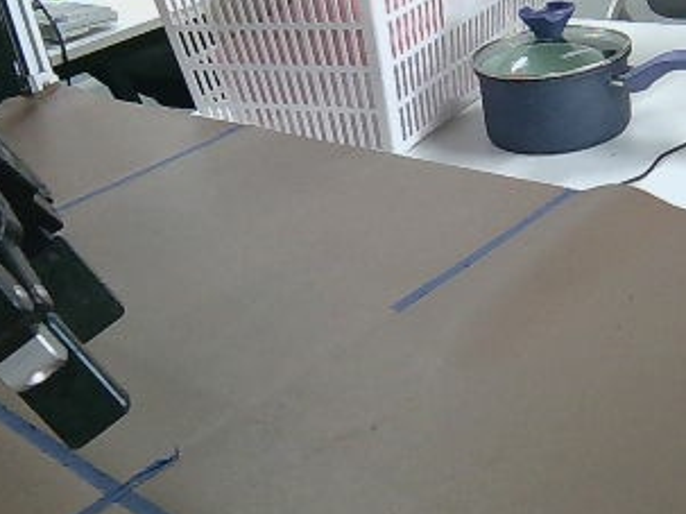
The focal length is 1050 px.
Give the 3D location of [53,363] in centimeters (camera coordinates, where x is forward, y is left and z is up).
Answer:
(30.6, 8.4, -3.1)

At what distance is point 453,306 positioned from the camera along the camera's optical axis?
649 millimetres

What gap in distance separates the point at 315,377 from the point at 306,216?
9.35 inches

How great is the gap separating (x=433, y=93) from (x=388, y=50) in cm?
10.9

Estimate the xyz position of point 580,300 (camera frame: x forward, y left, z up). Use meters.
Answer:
(0.625, -0.143, -0.026)

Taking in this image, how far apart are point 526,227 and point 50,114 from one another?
2.290ft

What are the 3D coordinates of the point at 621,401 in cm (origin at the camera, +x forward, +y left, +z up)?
(52.8, -14.2, -7.4)

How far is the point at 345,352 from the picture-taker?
62.5 centimetres

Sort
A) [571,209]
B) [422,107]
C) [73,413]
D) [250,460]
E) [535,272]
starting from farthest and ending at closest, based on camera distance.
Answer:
1. [422,107]
2. [571,209]
3. [535,272]
4. [250,460]
5. [73,413]

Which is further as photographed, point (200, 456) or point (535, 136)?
point (535, 136)

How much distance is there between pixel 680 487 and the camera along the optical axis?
1.519 feet

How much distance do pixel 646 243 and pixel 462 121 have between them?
0.574m

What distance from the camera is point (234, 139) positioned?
3.349 ft

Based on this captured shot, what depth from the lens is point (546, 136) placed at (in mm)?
1093

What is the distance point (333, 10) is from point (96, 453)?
0.636m

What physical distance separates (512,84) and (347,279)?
45.6 cm

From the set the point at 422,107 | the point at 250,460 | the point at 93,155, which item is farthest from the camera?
the point at 422,107

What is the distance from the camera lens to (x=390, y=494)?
1.642ft

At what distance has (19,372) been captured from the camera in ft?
1.001

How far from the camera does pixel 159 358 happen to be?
2.175ft

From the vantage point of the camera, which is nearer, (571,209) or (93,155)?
(571,209)

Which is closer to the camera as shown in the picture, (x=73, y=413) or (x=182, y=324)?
(x=73, y=413)

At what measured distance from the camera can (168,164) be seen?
3.266ft
